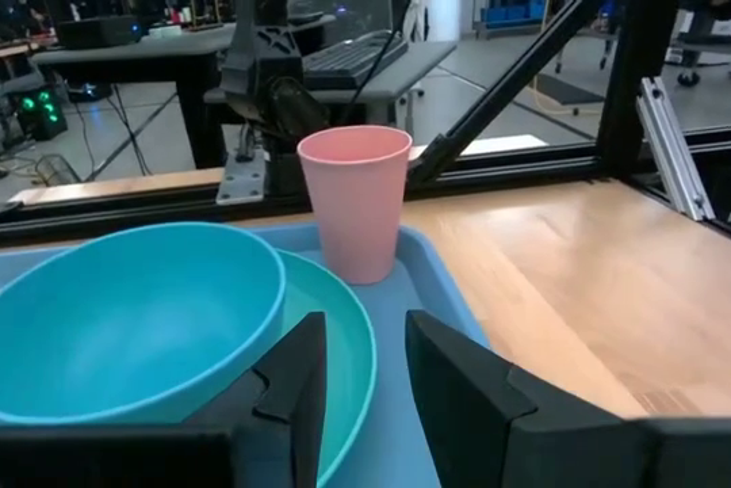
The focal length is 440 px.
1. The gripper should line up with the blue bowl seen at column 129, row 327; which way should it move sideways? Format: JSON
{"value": "left"}
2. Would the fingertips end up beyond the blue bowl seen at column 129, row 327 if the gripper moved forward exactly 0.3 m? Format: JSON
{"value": true}
